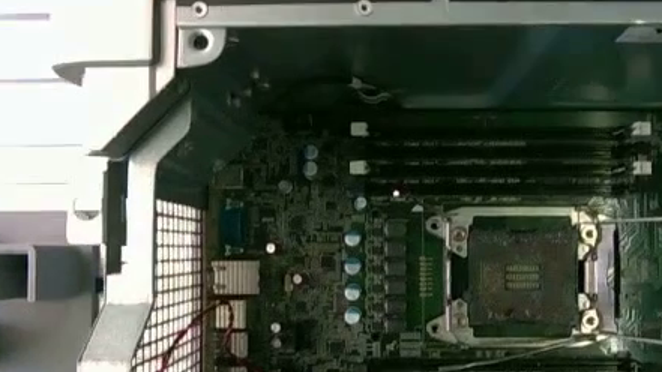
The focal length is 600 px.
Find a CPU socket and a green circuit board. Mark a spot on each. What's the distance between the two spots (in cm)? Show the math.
CPU socket: at (529, 270), depth ≈ 32.2 cm
Green circuit board: at (335, 207), depth ≈ 32.6 cm
Offset across the image ≈ 11.0 cm
Depth offset = 32.6 − 32.2 = 0.4 cm
Straight-line distance = √(offset across the image² + depth offset²) = √(11.0² + 0.4²) = 11.0 cm
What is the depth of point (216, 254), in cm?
31.0
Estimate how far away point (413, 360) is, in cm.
32.2
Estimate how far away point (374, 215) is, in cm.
32.5
